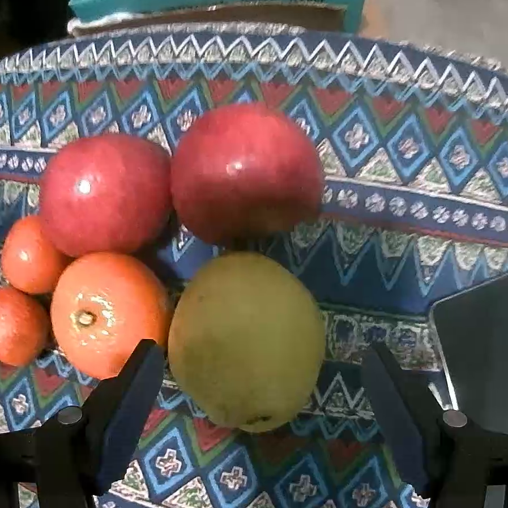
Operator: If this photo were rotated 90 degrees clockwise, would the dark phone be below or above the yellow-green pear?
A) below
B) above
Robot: A
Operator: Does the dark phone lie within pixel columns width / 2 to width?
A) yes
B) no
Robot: A
